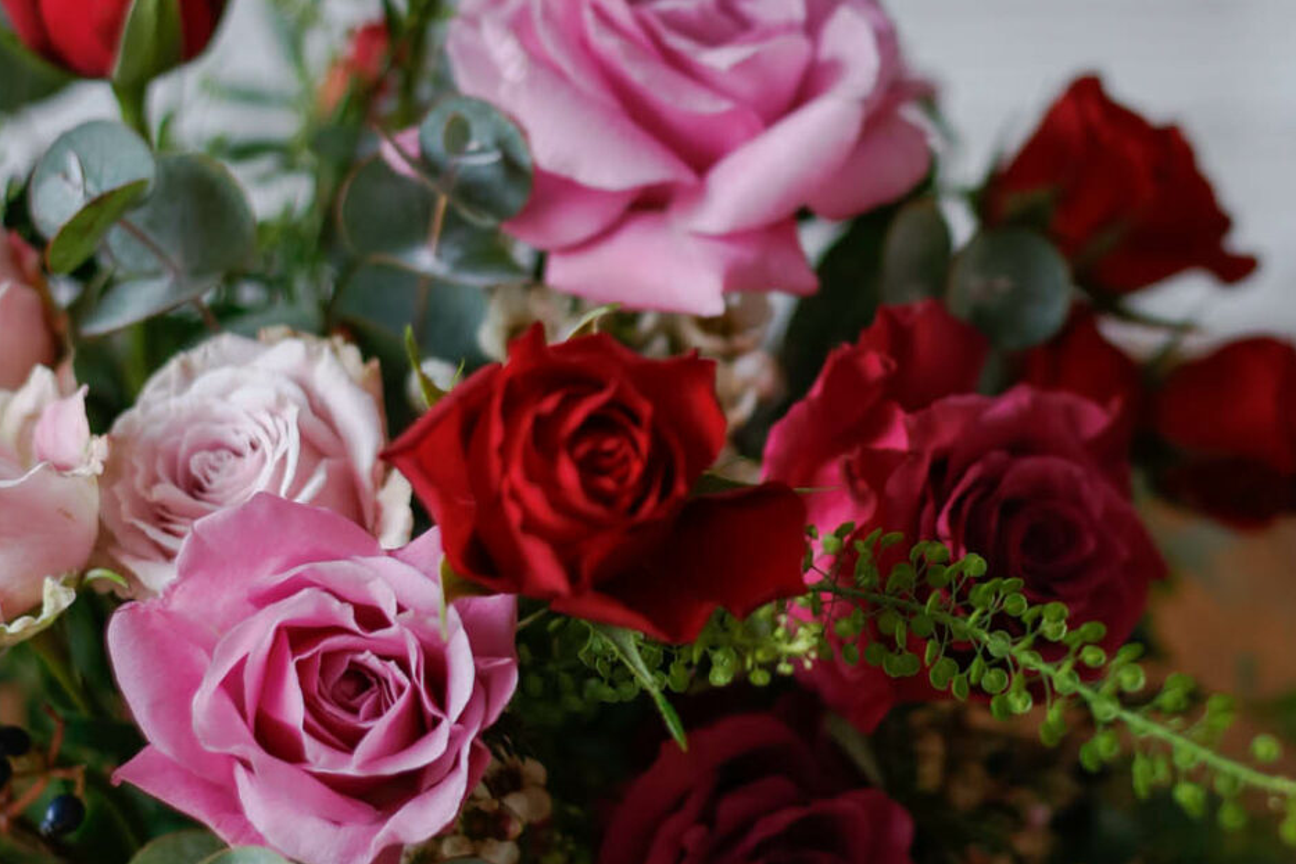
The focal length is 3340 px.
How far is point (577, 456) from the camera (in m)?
0.545
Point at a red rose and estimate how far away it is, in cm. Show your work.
Position in the image: (601, 488)
Opposite edges: (423, 413), (801, 573)
Size in the image = √((801 - 423)² + (573 - 413)²) = 410 px
True size ≈ 6.7 cm
Distance = focal length × true size / size in the image = 3340 × 6.7 / 410 = 54.6 cm
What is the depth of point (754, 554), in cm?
56.0
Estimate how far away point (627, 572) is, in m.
0.557
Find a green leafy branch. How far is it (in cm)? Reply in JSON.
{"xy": [1071, 688], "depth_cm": 54.0}
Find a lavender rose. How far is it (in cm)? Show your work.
Position in the image: (686, 106)
Opposite edges: (454, 24), (909, 186)
Size in the image = √((909 - 454)² + (186 - 24)²) = 483 px
True size ≈ 8.8 cm
Distance = focal length × true size / size in the image = 3340 × 8.8 / 483 = 60.9 cm
